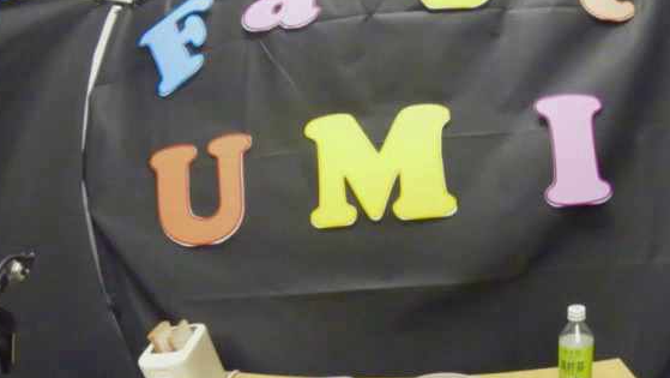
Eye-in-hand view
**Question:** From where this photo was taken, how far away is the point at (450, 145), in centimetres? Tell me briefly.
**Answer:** 89.5 centimeters or so.

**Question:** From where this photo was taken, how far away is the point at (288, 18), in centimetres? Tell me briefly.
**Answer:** 100.1 centimeters or so.

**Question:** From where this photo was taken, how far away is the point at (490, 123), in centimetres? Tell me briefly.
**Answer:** 87.3 centimeters or so.

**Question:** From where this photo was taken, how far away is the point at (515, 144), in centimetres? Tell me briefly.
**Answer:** 84.2 centimeters or so.

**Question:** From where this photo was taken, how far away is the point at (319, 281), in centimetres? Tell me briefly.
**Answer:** 91.9 centimeters or so.

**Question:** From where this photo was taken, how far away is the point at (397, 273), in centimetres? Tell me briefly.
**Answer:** 88.5 centimeters or so.

